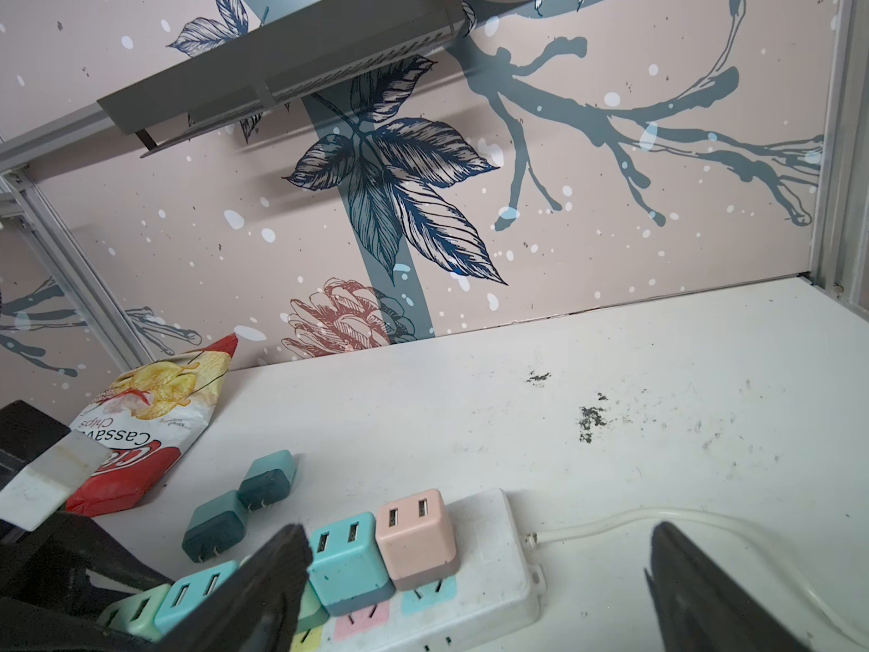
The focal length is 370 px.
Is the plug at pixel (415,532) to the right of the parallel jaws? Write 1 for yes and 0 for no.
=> 0
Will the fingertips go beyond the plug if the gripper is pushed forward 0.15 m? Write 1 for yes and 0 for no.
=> 1
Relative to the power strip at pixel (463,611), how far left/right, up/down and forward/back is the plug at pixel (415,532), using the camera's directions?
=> 0.028 m to the left / 0.043 m up / 0.001 m back
